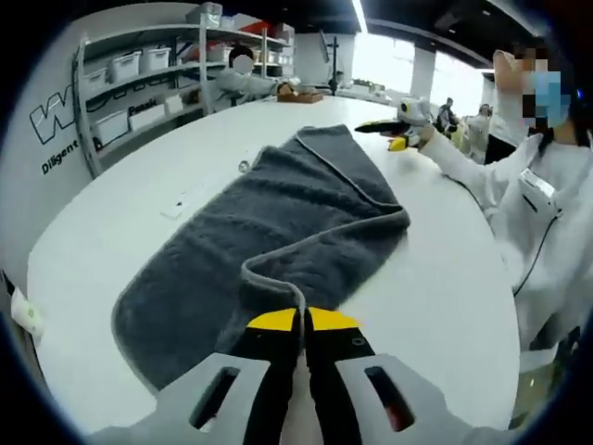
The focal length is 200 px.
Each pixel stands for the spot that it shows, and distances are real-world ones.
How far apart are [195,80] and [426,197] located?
3.196 meters

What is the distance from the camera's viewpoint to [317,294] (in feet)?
0.605

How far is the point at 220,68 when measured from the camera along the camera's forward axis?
217.7cm

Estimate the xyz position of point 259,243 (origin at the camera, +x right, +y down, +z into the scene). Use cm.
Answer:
(-4.9, 2.6, 23.1)

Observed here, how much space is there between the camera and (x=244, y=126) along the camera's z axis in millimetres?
655

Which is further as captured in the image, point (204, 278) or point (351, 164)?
point (351, 164)

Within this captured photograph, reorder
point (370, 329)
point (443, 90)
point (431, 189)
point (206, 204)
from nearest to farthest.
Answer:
point (370, 329)
point (206, 204)
point (431, 189)
point (443, 90)

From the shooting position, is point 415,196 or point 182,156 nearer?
point 415,196

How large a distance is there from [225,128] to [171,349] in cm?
73.2

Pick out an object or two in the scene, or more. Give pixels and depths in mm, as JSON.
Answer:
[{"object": "white tabletop", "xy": [445, 277], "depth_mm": 198}, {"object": "grey towel", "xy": [278, 209], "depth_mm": 281}]

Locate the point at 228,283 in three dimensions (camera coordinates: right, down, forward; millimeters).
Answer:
(-76, 64, 189)

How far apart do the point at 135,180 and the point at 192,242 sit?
0.355m

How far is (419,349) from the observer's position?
0.449 feet

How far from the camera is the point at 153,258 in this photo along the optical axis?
207 mm

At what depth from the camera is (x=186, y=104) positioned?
2.059 meters

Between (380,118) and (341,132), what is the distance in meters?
0.586

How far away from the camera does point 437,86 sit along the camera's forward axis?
3583 mm

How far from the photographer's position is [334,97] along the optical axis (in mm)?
1559
